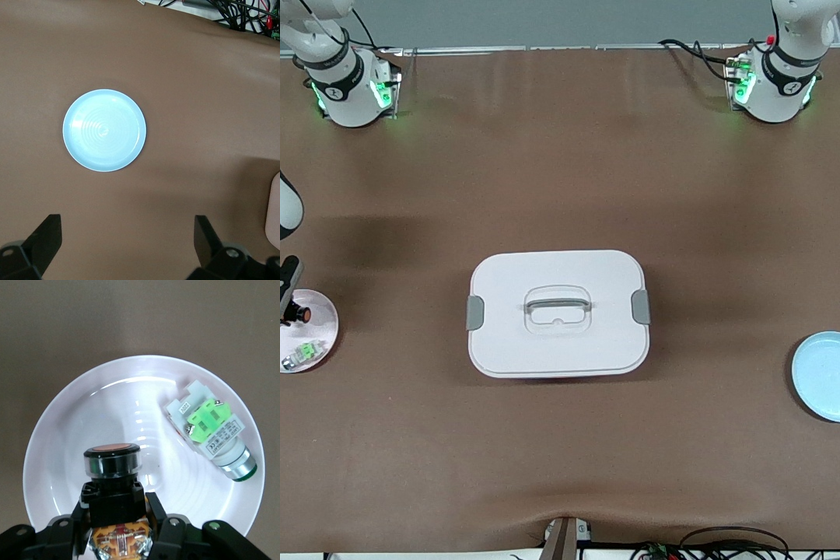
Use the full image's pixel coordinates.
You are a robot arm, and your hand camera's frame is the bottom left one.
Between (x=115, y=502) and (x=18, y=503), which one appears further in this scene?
(x=18, y=503)

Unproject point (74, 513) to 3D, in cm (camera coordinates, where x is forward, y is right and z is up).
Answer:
(12.7, -3.7, -5.4)

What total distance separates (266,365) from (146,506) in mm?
158

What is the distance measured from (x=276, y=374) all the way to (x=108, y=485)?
17.4 centimetres

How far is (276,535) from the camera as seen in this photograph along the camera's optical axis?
212mm

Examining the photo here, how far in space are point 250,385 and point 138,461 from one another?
4.98 inches

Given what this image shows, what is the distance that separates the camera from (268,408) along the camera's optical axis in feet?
0.660

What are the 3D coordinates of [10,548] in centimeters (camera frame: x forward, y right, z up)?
(9.5, -5.6, -5.5)

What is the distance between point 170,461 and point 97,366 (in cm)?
9.7

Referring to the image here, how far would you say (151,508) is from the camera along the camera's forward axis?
132 mm

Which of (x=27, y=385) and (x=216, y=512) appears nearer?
(x=27, y=385)

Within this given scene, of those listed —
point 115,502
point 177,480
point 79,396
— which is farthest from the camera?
point 177,480

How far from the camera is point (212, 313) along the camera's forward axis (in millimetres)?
187

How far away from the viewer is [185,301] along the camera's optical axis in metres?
0.183

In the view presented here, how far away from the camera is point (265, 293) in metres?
0.193

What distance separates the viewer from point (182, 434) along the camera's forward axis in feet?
0.574

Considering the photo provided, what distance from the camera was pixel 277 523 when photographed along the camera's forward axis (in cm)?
21.1
